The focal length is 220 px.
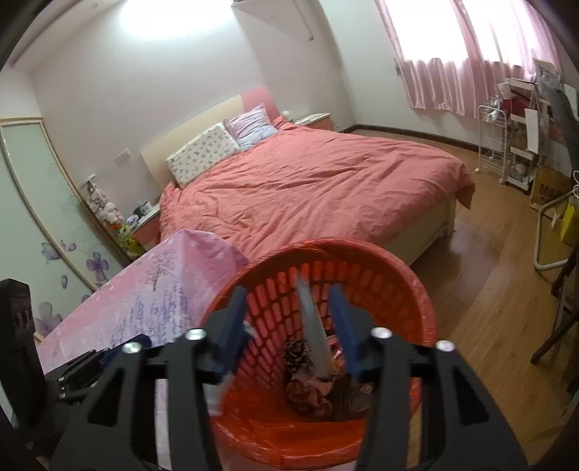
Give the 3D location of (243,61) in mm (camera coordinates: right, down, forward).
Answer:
(-498, -1874, 1823)

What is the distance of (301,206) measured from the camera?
870 mm

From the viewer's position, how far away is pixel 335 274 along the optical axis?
0.318 metres

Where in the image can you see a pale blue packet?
[315, 326]

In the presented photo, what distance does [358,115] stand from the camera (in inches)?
103.18

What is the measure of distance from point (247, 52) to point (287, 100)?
0.766 m

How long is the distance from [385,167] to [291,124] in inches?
57.99

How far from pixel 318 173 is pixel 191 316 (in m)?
0.904

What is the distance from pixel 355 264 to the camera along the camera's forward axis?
28.0 cm

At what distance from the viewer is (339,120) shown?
2.639m

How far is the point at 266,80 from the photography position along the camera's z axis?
2.038m

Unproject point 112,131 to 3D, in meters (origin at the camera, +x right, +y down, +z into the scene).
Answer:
(-1.793, -1.048, 1.530)

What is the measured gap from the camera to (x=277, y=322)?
0.348 meters

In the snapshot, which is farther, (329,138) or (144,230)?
(144,230)

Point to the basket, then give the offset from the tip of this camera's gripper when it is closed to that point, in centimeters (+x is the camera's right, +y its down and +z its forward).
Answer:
[409, 275], offset (11.7, 0.3, 6.7)

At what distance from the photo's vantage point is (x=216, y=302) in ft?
0.915

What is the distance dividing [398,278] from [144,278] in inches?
17.68

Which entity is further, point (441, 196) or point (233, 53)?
point (233, 53)

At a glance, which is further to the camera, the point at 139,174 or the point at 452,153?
the point at 139,174
